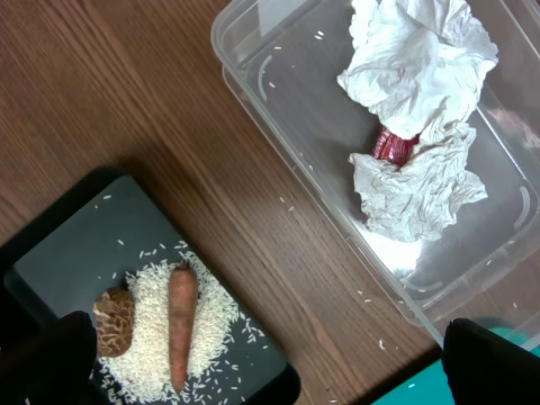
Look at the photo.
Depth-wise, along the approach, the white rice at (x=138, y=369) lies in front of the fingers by 177 millimetres.
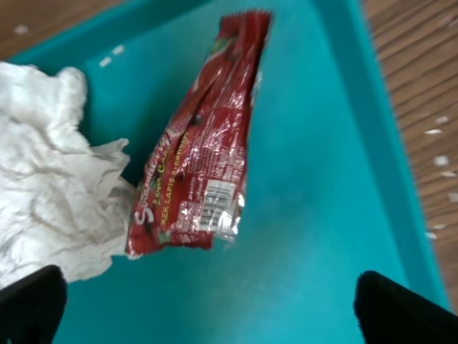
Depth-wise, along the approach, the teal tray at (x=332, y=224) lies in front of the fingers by 96 millimetres.
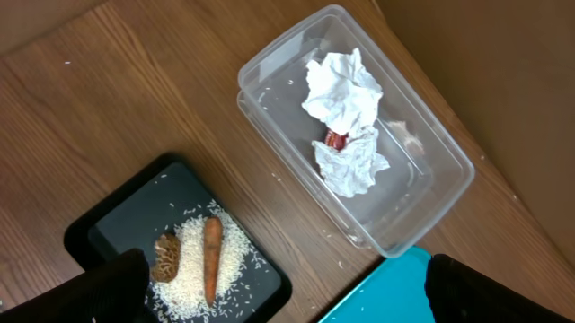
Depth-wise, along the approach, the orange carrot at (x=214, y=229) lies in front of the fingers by 255 millimetres.
